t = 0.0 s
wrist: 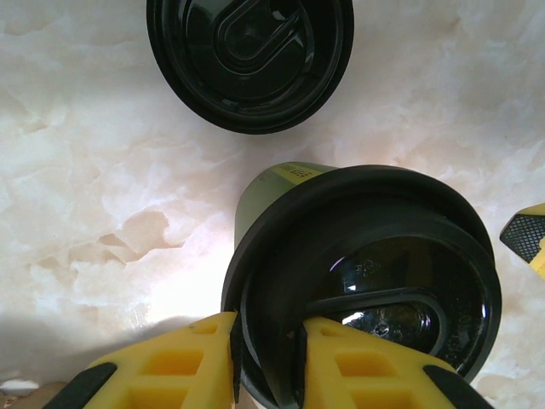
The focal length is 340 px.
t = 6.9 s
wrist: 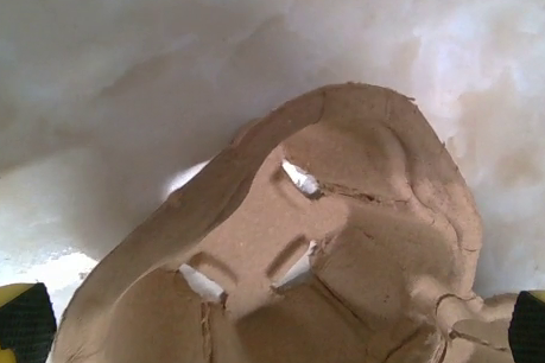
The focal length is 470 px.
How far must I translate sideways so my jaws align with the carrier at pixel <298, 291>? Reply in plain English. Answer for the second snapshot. Taken left-right from the claw, the carrier at pixel <298, 291> is located 6 millimetres to the right.
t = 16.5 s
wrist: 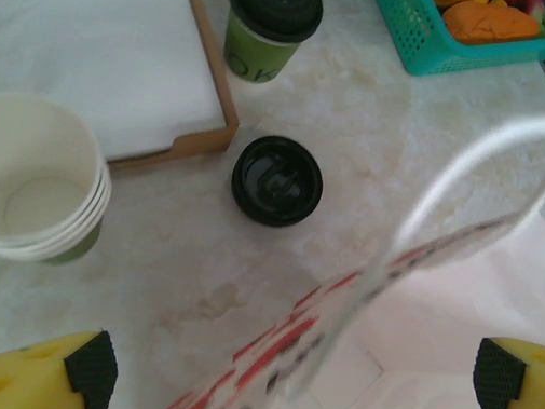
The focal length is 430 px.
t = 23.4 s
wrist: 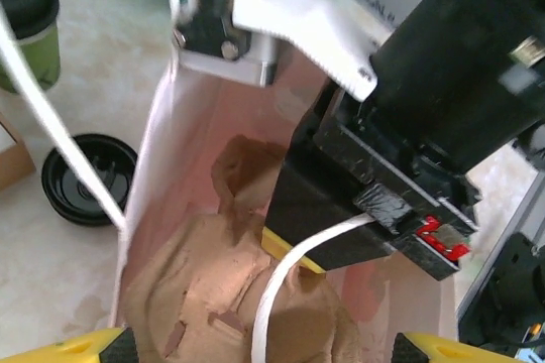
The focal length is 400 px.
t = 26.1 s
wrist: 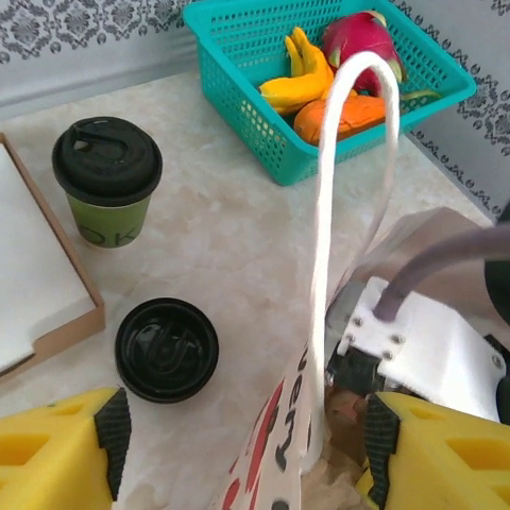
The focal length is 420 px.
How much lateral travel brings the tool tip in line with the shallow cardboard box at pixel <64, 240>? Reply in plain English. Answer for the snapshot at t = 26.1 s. Taken left-right from the claw, the shallow cardboard box at pixel <64, 240> is located 166 millimetres to the left.
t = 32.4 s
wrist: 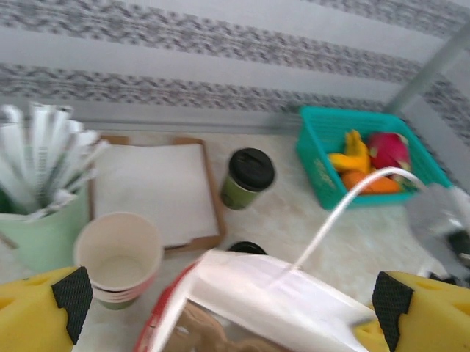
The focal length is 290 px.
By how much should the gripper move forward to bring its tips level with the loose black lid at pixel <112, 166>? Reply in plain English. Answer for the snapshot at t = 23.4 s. Only counting the approach direction, the loose black lid at pixel <112, 166> is forward of the fingertip plane by 296 millimetres.
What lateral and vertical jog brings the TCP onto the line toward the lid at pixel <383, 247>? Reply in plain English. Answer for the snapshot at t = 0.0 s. Getting the TCP in line with the lid at pixel <383, 247> takes 30 millimetres to the right and 24 millimetres up.
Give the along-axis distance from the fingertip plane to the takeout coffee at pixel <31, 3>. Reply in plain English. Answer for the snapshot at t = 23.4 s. Counting only the direction the gripper points, the takeout coffee at pixel <31, 3> is ahead of the jaw tips by 287 millimetres.
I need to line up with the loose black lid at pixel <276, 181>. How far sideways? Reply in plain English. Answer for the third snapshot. To be in line with the loose black lid at pixel <276, 181>, the fingertips should slide 18 millimetres to the left.
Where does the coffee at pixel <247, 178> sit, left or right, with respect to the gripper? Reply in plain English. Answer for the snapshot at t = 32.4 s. To reach the coffee at pixel <247, 178>, the hand has to go right.
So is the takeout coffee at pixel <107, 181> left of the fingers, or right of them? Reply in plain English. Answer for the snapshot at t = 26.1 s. Relative to the gripper, the takeout coffee at pixel <107, 181> is on the left.
